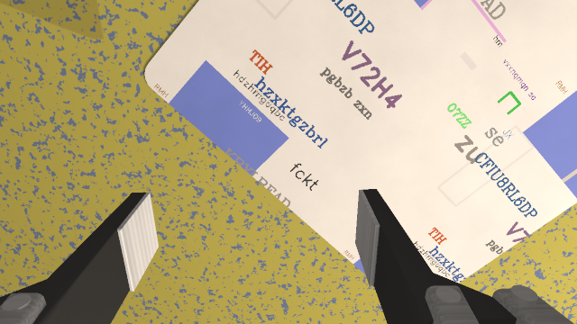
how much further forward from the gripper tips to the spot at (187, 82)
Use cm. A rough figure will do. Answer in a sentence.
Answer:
In the gripper's forward direction, the gap from the tips to the spot at (187, 82) measures 17 cm.
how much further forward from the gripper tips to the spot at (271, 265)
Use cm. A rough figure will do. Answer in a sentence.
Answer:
In the gripper's forward direction, the gap from the tips to the spot at (271, 265) measures 17 cm.
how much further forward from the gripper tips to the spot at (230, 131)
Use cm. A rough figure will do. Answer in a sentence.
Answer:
In the gripper's forward direction, the gap from the tips to the spot at (230, 131) measures 17 cm.
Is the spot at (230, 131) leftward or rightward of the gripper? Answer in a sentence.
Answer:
To grasp the spot at (230, 131), the jaws have to slide left.
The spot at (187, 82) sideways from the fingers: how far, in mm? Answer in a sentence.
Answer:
With respect to the gripper tips, the lateral displacement of the spot at (187, 82) is 64 mm to the left.
